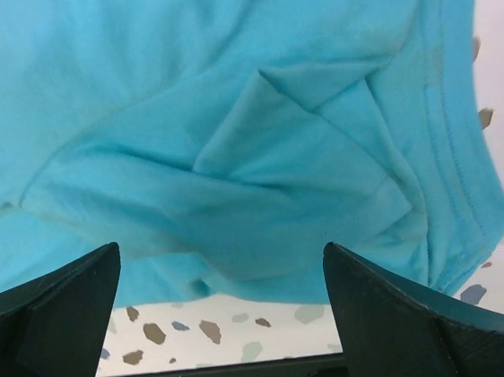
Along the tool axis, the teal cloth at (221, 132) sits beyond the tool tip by 6cm.
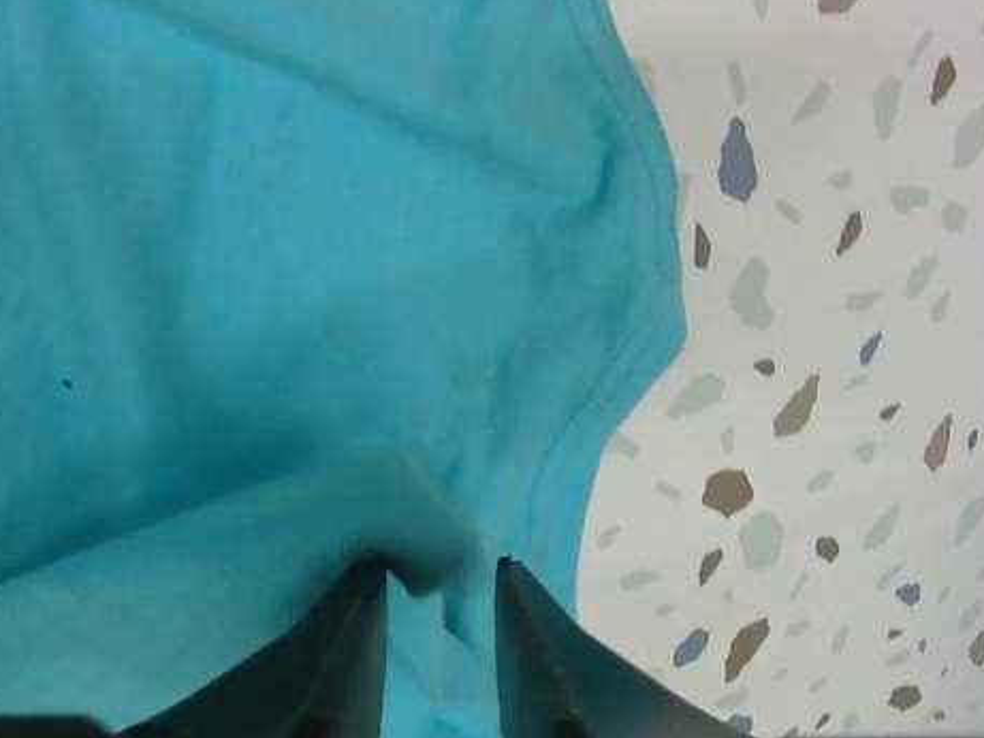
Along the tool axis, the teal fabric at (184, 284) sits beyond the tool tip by 6cm.
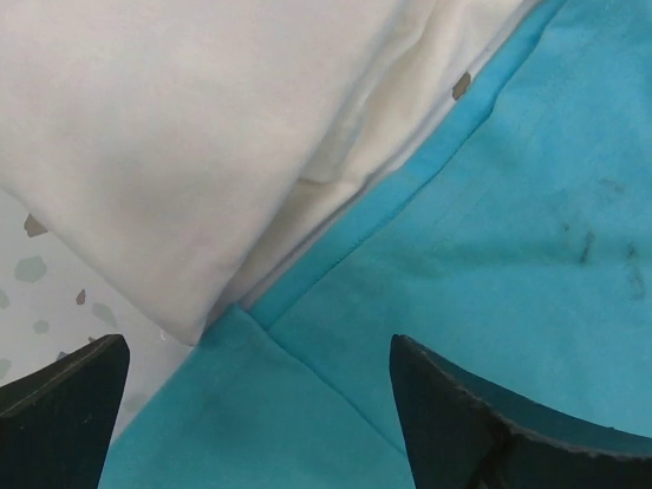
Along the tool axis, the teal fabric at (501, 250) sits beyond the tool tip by 4cm.
